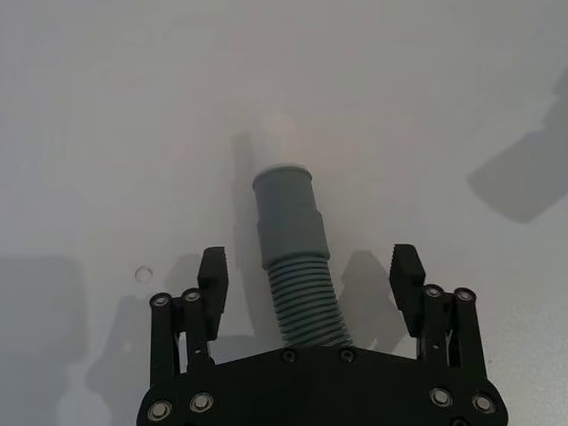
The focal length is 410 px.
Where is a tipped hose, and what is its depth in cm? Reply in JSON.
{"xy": [301, 297], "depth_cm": 15.5}
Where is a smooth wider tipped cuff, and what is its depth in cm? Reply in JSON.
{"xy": [287, 207], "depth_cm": 16.1}
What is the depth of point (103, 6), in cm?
25.1
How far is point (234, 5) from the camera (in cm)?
24.0
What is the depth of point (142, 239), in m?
0.19
